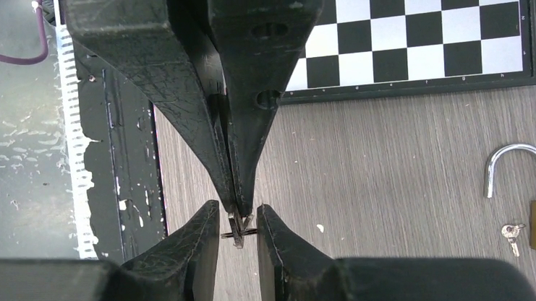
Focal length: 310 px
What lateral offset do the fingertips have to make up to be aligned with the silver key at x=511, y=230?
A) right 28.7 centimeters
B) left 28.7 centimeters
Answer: A)
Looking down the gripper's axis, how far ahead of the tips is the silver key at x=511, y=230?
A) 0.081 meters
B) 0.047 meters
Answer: A)
